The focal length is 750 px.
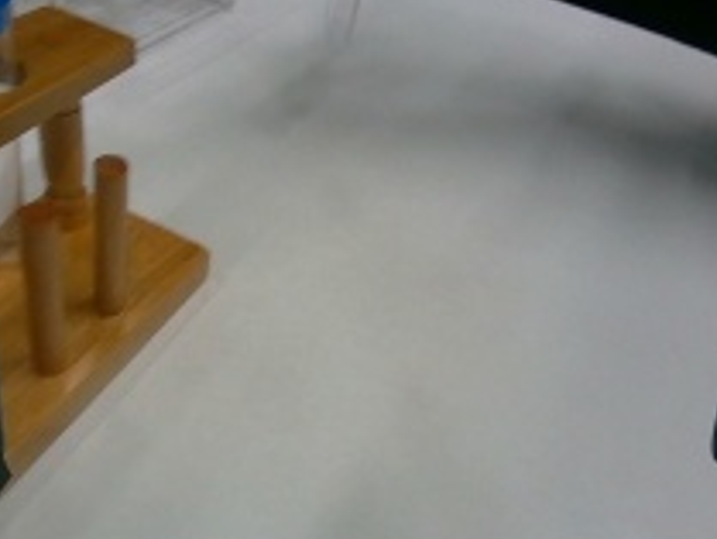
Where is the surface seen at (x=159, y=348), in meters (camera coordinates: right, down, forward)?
(-0.068, 0.027, 0.248)

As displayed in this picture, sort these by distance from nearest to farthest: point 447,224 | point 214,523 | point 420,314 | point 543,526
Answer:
point 214,523 < point 543,526 < point 420,314 < point 447,224

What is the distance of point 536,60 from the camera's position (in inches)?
18.87

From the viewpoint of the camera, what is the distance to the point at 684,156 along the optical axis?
0.423 metres

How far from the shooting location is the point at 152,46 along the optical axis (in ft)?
1.301

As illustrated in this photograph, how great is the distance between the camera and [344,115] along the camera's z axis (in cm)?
38.5

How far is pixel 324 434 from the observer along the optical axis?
23.7cm

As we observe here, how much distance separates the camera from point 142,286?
248mm

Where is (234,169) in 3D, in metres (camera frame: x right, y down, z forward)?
(-0.056, -0.044, 0.332)

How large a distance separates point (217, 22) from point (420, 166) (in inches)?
6.44

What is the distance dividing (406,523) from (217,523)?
0.182 feet

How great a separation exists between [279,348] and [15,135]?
0.113 m

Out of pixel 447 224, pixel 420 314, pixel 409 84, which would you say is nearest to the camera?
pixel 420 314

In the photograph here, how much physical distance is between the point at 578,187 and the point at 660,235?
4.4 centimetres

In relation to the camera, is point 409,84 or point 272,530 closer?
point 272,530

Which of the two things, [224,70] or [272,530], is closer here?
[272,530]

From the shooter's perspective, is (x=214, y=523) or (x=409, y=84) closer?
(x=214, y=523)

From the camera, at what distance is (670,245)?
0.355 m

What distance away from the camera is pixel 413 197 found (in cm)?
34.4

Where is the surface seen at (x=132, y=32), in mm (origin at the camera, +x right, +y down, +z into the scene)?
(-123, -128, 397)

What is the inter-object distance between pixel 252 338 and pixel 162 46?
215 mm

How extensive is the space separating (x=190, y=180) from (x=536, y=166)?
17.5 centimetres

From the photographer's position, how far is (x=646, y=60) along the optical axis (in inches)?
20.09
